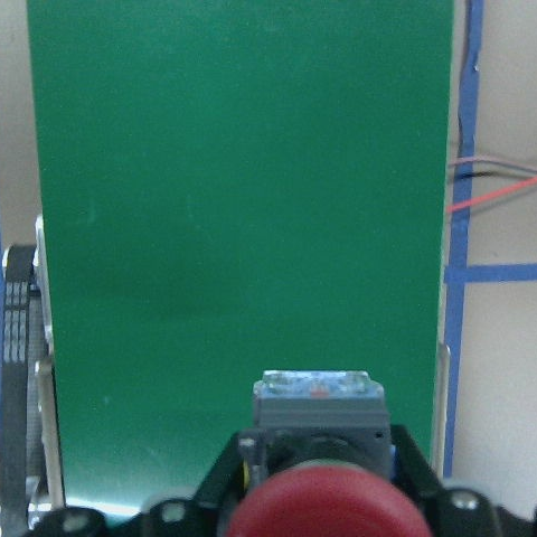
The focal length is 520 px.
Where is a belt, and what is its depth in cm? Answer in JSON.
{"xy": [242, 200], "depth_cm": 19.1}
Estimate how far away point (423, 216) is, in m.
0.197
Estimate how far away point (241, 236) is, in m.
0.193
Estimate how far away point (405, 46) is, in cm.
18.6
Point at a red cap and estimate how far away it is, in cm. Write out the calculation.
Location: (320, 512)
Edges: (243, 500), (408, 500)
Apparent size = 408 - 243 = 165 px
Physical size ~ 3.5 cm
Depth = focal length * physical size / apparent size = 520 * 3.5 / 165 = 11.0 cm
